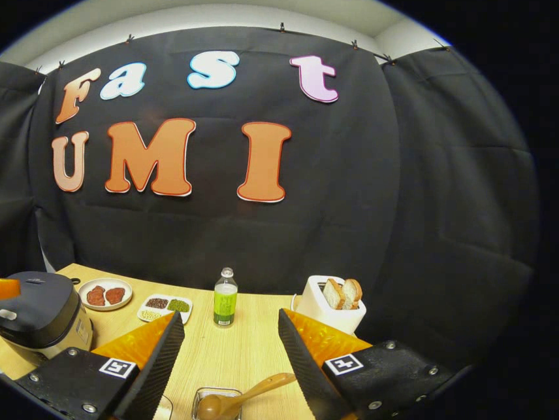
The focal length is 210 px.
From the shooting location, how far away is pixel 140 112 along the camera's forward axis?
57.9 centimetres

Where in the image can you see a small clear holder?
(216, 409)

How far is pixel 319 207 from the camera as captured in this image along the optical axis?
29.20 inches

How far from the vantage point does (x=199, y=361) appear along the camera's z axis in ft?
1.110

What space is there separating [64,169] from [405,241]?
4.836 ft

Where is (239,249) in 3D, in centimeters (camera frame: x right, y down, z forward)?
(-14.0, 16.0, 72.5)

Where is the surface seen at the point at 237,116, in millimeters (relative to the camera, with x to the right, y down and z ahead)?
(-127, -368, 651)

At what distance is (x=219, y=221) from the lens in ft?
2.294

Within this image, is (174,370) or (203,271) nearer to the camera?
(174,370)

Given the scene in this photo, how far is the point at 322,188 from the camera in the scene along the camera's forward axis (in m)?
0.735

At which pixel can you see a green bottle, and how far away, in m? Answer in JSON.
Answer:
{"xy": [225, 299], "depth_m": 0.471}

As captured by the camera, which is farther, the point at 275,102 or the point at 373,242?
the point at 373,242

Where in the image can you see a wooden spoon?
[264,386]

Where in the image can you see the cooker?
[36,316]

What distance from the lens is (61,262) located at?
23.31 inches

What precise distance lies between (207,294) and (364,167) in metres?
0.787

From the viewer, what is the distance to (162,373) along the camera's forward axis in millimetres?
63

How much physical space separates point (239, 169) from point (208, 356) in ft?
2.092

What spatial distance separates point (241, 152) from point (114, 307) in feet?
2.330

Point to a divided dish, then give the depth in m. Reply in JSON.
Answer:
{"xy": [164, 307], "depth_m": 0.507}

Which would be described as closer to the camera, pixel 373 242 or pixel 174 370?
pixel 174 370

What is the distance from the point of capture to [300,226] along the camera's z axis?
0.742 metres

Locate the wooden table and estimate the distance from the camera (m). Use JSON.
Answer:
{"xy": [233, 357], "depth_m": 0.378}
